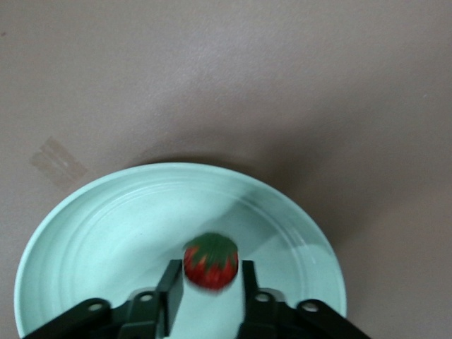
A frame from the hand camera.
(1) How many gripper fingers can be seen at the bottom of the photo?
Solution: Two gripper fingers
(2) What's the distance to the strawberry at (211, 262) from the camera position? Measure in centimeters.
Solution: 14
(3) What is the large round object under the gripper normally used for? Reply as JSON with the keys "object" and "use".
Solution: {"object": "plate", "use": "holding or serving food"}
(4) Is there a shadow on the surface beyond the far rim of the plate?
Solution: Yes, a dark, soft shadow falls on the surface past the rim.
